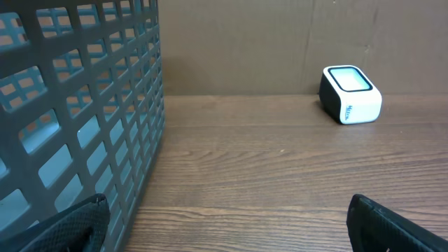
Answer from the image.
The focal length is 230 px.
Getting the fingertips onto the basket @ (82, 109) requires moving 9.4cm to the left, 1.7cm up and 6.9cm forward.
